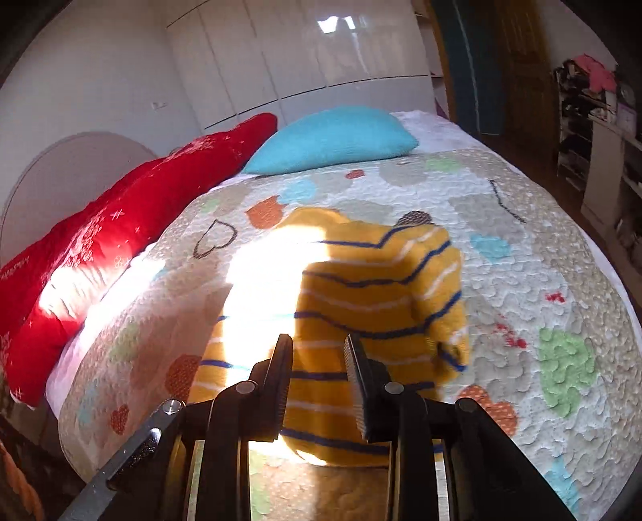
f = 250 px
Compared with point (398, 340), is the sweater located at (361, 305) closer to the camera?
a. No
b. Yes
a.
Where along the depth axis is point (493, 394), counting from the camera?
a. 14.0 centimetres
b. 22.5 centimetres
a.
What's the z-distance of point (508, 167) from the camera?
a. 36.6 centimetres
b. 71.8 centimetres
a.
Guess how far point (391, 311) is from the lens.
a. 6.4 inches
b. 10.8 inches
a.
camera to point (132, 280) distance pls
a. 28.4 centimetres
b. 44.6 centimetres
b.
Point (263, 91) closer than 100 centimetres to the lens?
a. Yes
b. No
b.
